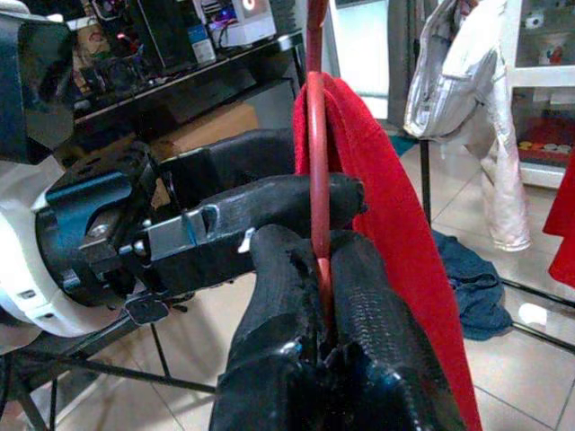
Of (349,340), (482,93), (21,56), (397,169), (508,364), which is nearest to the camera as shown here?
(349,340)

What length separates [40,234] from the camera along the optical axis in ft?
0.434

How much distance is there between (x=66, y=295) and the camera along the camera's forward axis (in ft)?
0.439

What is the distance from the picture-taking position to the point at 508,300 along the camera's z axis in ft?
3.327

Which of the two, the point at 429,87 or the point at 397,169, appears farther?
the point at 429,87

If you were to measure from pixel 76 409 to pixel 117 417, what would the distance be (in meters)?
0.174

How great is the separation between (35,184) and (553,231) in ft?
3.276

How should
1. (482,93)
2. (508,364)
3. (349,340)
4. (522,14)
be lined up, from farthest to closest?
(522,14) → (508,364) → (482,93) → (349,340)

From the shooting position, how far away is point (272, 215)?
0.353 feet

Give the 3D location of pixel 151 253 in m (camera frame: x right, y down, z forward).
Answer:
(-0.042, 0.014, 0.116)

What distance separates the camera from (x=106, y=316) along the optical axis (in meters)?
0.151

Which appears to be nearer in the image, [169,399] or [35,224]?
[35,224]

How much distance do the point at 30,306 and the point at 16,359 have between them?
899mm

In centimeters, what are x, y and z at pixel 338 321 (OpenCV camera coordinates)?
(1.0, 2.0, 6.6)

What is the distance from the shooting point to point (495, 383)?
2.843 feet

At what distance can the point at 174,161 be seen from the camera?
16.9 centimetres

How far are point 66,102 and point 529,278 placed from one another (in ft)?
4.078

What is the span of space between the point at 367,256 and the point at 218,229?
0.049 m

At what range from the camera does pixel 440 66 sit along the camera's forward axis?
2.724 ft

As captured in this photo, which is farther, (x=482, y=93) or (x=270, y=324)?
(x=482, y=93)

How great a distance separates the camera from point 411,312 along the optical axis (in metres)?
0.066

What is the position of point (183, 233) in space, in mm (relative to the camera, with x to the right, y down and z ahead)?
(-31, 8, 112)

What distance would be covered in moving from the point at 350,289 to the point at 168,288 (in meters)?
0.076
